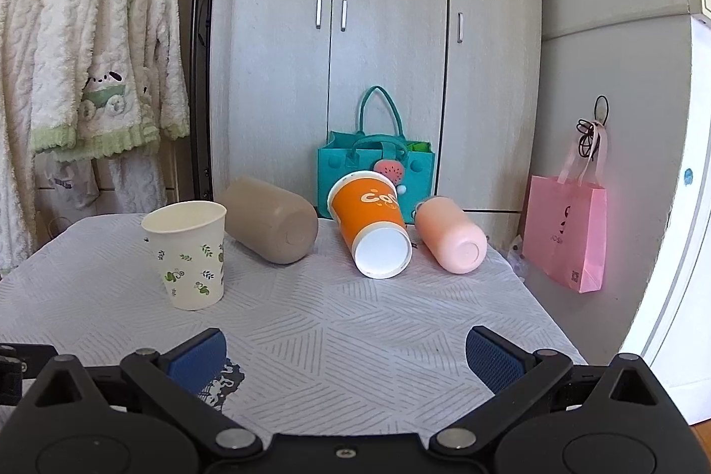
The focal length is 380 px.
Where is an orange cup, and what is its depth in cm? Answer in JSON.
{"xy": [363, 201], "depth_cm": 40.1}
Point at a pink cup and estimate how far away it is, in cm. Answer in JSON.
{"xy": [458, 244], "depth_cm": 37.3}
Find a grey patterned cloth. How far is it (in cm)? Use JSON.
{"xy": [335, 350], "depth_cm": 27.0}
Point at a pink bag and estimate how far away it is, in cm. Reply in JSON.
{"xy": [566, 212], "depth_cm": 84.8}
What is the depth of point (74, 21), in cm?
50.9
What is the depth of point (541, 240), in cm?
95.0
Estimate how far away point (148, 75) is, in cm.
79.9
